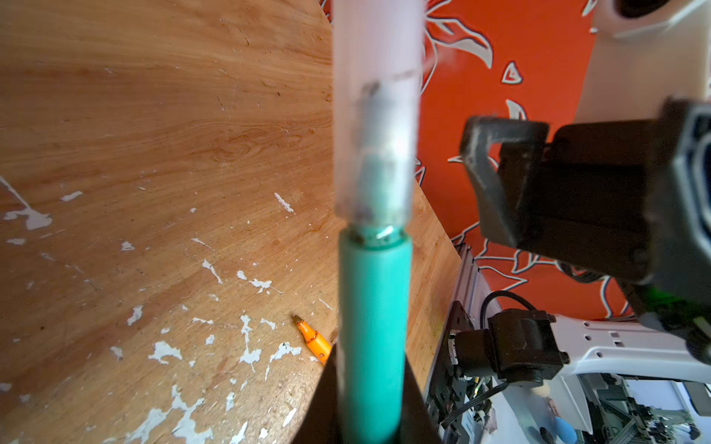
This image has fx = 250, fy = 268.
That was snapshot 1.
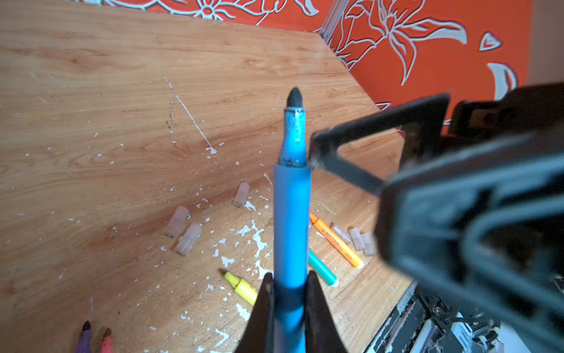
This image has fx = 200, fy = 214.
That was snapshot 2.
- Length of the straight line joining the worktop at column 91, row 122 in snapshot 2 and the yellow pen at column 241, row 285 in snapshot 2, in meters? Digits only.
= 0.294
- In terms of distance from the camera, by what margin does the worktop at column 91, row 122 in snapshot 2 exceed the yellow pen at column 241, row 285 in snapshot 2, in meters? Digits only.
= 0.037
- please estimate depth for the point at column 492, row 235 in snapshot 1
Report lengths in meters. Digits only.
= 0.141
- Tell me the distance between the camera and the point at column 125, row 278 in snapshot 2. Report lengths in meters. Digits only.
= 0.213
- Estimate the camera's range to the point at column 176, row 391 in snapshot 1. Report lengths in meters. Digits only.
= 0.165
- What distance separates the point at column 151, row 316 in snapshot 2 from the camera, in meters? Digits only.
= 0.207
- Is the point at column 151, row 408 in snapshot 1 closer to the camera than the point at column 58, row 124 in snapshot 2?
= yes
